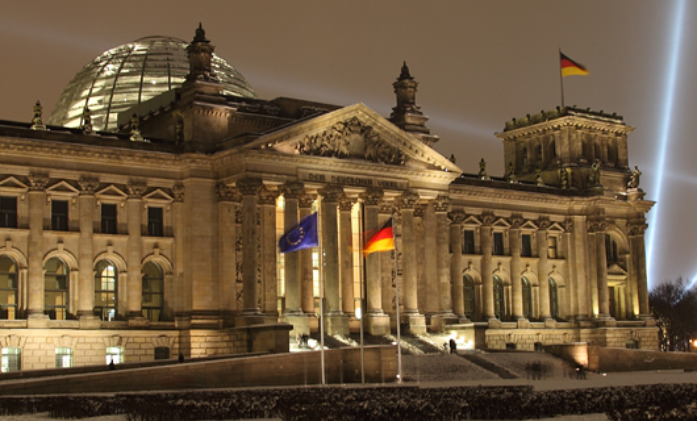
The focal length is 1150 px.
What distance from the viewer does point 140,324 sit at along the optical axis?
66.2 metres

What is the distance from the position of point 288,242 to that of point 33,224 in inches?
645

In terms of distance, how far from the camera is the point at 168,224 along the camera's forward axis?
68830 mm

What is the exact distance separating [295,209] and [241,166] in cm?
436

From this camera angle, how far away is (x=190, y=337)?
66742 mm

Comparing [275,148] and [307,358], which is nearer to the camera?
[307,358]

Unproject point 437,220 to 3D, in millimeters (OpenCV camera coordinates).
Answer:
(5882, 645, 75865)

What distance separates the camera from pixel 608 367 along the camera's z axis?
237ft

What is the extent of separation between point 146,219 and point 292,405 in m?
40.9

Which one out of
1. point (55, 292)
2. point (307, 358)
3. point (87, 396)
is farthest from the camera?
point (55, 292)

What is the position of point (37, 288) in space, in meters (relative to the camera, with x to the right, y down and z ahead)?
(-16.96, 4.24, 63.49)

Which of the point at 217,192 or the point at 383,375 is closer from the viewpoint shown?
the point at 383,375

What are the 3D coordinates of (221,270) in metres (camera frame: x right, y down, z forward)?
(-7.46, 3.50, 68.12)

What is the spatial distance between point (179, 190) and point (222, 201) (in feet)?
8.96

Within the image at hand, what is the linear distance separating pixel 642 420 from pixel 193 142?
50376 millimetres

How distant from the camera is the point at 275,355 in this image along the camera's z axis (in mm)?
53817

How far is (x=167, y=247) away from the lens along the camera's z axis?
68.4m

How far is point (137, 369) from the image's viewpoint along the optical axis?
49.2 m

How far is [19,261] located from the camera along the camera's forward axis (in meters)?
63.3

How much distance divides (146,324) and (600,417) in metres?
40.5

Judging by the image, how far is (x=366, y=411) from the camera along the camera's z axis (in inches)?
1053

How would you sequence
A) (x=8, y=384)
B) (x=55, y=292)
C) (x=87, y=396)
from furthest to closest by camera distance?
(x=55, y=292), (x=8, y=384), (x=87, y=396)

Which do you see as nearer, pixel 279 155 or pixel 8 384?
pixel 8 384
